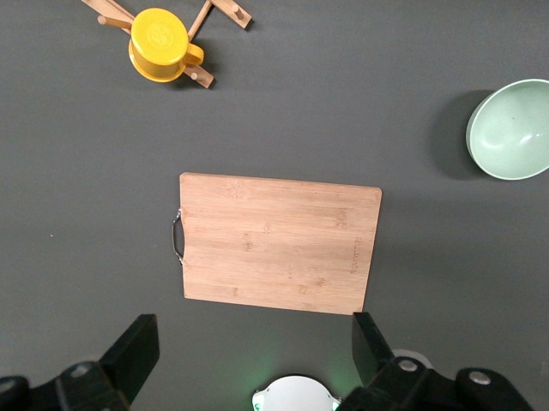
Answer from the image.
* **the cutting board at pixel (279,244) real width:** 0.328 m.
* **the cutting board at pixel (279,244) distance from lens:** 0.574 m.
